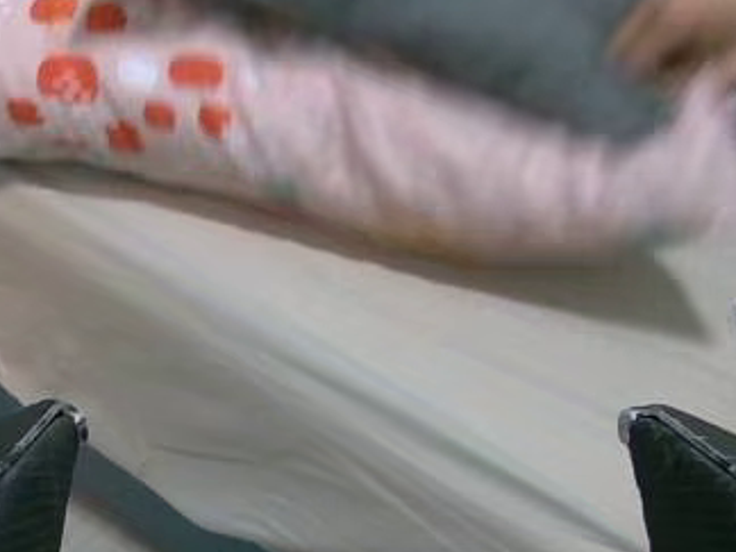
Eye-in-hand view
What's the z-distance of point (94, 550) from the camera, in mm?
886 mm.
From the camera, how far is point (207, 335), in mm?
590 mm.
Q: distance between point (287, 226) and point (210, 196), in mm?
54 mm.
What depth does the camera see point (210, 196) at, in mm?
601 mm.
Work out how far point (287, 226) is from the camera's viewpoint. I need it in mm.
600 mm.
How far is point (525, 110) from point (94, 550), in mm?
623 mm.
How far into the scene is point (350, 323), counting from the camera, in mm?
563 mm.
